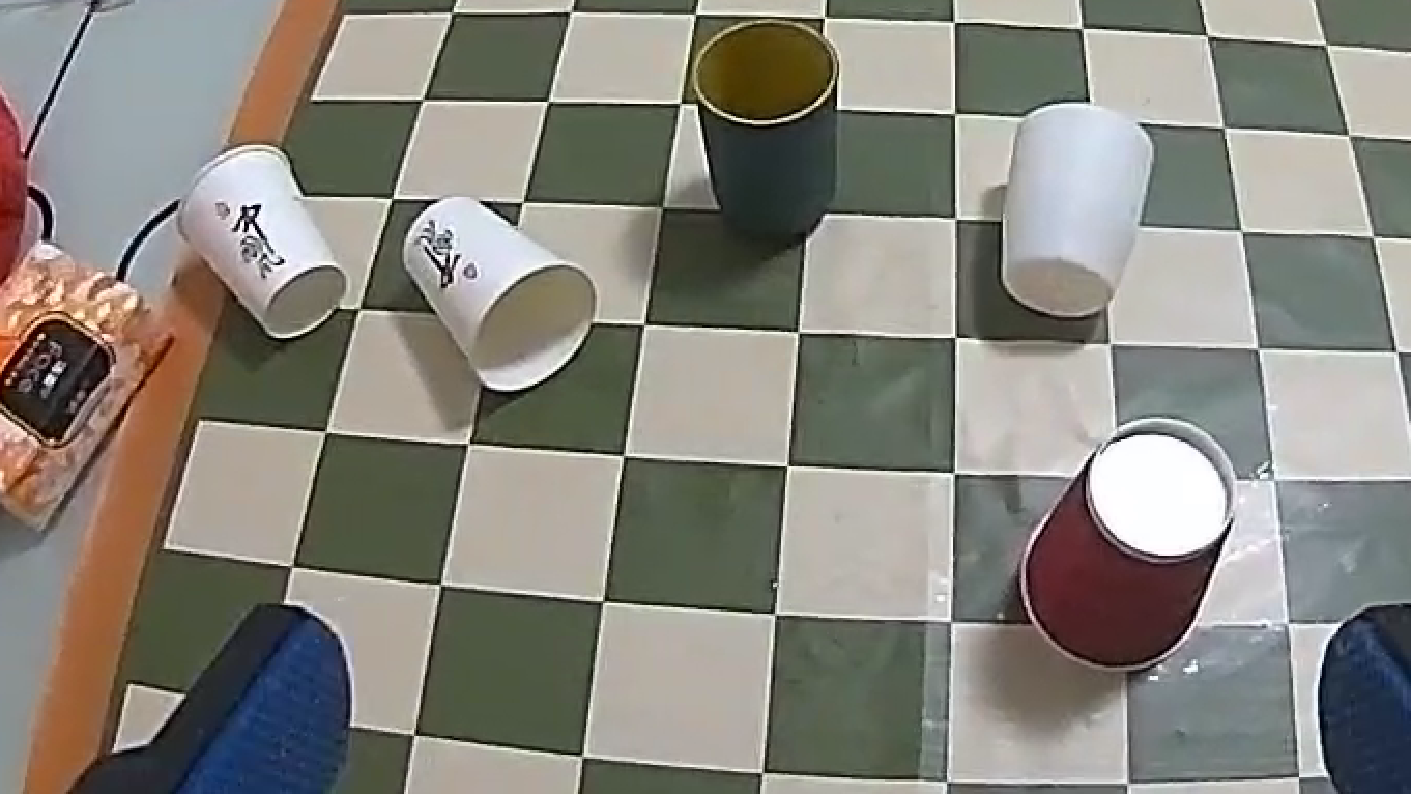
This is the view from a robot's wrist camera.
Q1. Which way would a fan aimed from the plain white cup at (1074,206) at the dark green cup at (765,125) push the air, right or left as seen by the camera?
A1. left

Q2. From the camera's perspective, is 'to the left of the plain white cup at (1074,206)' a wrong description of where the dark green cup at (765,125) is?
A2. no

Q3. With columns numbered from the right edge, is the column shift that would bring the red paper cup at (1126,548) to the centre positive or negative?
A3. positive

